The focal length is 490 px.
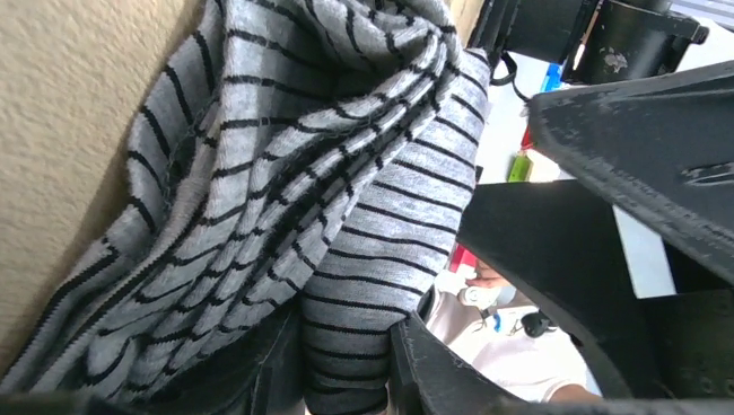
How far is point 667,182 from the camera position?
105 millimetres

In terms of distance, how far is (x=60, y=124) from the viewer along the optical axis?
55 mm

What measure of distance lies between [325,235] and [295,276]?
0.012 metres

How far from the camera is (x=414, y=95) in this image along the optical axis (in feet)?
0.304

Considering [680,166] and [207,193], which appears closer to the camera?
[207,193]

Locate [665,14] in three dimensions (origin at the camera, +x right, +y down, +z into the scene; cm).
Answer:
(23.0, -14.9, 37.2)

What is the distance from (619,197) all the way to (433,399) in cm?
6.6

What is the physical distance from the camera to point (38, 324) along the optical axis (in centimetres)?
6.2

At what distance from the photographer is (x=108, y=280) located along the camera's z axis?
0.069m

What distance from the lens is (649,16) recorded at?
0.368 meters

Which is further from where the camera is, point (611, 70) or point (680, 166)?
point (611, 70)

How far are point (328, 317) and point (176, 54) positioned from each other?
6.7 centimetres

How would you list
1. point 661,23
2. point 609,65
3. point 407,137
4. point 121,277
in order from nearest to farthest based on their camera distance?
1. point 121,277
2. point 407,137
3. point 661,23
4. point 609,65

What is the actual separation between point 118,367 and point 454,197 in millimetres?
78

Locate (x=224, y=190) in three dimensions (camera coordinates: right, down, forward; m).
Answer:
(-0.022, -0.003, 0.074)

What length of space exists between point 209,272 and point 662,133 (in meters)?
0.100

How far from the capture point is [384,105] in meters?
0.089

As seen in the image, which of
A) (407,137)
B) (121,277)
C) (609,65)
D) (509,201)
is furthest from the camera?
(609,65)

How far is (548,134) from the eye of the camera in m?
0.106

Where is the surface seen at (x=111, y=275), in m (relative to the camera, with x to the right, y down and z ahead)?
(-0.036, 0.010, 0.069)

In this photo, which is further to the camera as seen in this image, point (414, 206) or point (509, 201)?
point (509, 201)

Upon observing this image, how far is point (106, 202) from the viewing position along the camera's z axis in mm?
66

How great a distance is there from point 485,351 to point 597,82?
0.954m
